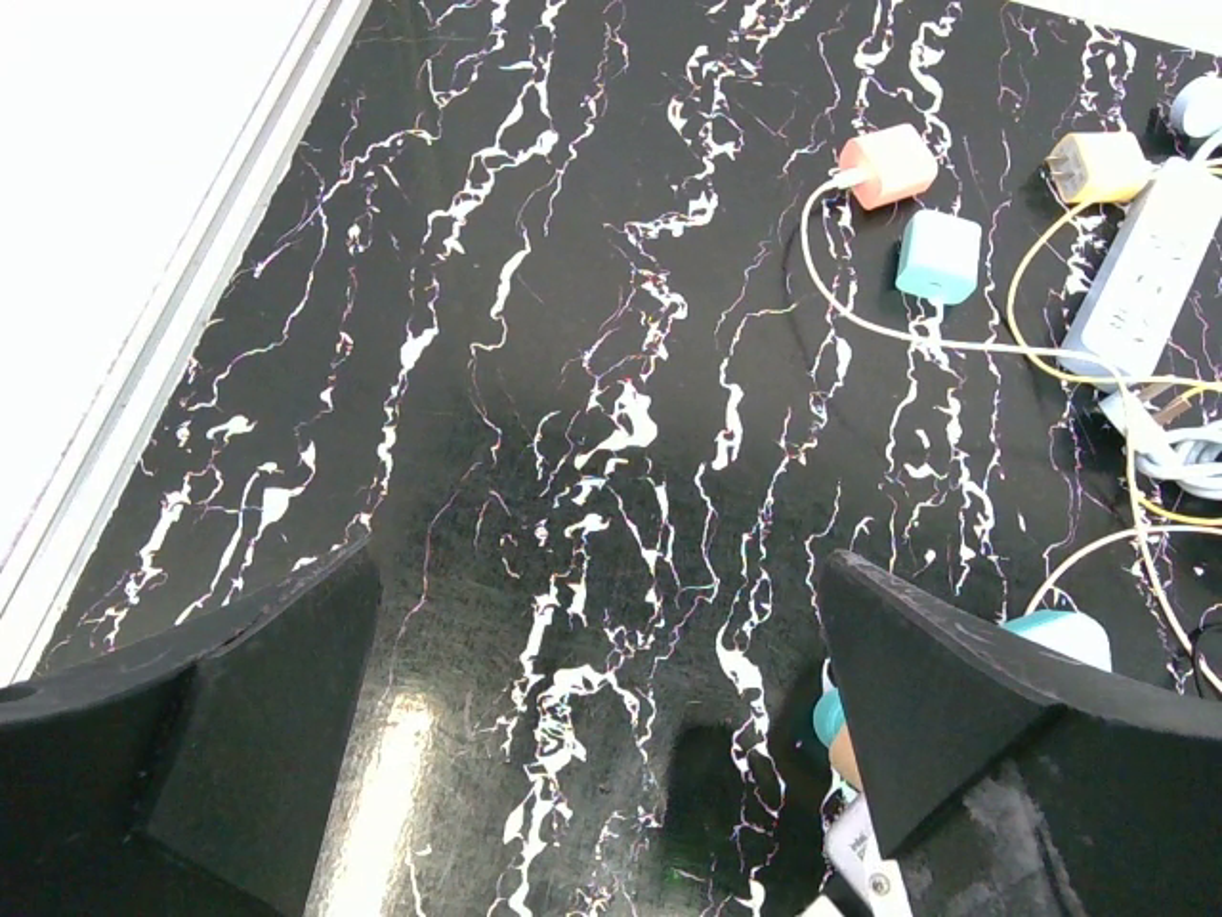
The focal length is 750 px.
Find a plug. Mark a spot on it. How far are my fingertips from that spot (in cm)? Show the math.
Where the fingertips would meet: pixel (604, 562), depth: about 14.9 cm
Plug: pixel (1100, 167), depth: about 46.3 cm
Forward = object depth - fingertip depth = 46.3 - 14.9 = 31.4 cm
Right of the fingertips: about 30.8 cm
Down from the fingertips: about -20.7 cm
Distance = sqrt(forward^2 + right^2 + down^2) = sqrt(31.4^2 + 30.8^2 + (-20.7)^2) = 48.6 cm
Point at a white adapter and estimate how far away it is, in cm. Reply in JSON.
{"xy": [1127, 316], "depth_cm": 42.7}
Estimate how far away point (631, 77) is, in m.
0.49
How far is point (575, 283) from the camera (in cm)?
43.0
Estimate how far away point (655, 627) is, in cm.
36.8
